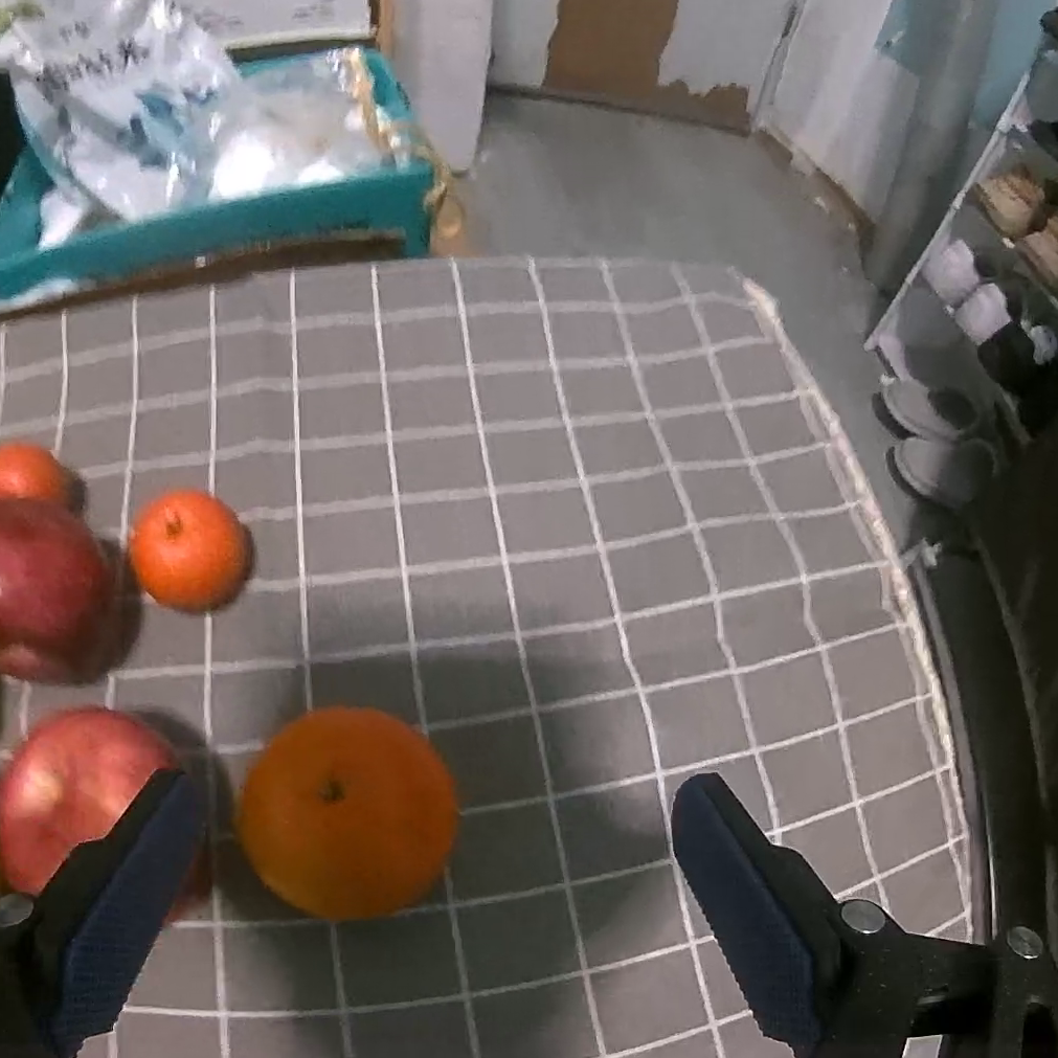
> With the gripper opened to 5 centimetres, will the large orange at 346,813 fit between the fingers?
Nope.
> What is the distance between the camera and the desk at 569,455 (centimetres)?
It's 27.5 centimetres away.
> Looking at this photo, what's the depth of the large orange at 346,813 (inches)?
6.5 inches, roughly.
